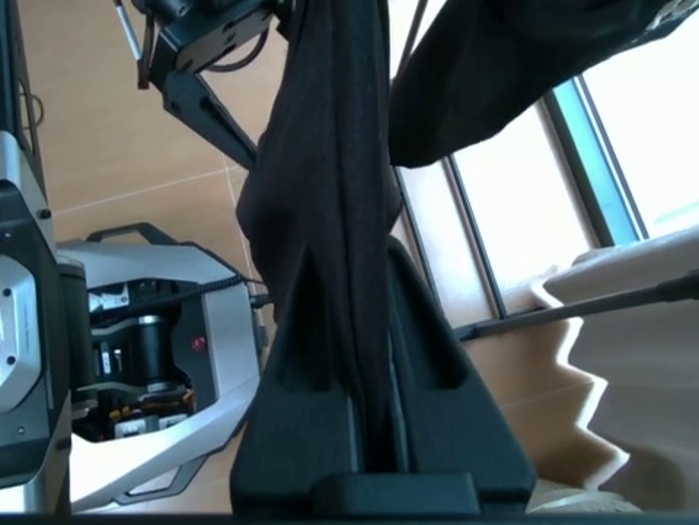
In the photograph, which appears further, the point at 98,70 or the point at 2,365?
the point at 98,70

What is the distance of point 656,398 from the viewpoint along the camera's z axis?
105.5 centimetres

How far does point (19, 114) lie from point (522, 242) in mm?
1211

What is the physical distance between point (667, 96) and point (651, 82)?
0.061 m

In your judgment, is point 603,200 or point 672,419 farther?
point 603,200

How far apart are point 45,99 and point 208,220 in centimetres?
64.4

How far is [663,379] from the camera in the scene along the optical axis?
3.332 ft

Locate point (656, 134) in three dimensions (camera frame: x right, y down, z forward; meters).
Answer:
(0.829, -0.346, 1.320)

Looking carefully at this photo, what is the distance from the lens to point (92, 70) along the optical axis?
1373 mm

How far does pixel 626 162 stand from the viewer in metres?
1.331

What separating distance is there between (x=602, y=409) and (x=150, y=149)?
141.3cm

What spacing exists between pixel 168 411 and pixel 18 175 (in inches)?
31.27

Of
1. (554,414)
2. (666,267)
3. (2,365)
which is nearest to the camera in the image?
(2,365)

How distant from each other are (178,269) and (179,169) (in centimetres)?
43.1

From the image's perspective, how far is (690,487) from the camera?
970 mm

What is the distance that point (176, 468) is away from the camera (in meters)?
0.982

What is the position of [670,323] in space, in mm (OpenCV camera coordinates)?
(622, 117, 948)

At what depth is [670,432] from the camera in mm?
1009

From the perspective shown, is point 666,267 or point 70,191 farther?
point 70,191

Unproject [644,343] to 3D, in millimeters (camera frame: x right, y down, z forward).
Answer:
(620, 170, 1027)

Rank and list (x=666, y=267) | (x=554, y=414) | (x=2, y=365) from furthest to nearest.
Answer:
(x=554, y=414)
(x=666, y=267)
(x=2, y=365)

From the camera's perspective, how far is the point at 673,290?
549 millimetres

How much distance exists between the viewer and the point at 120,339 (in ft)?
3.259
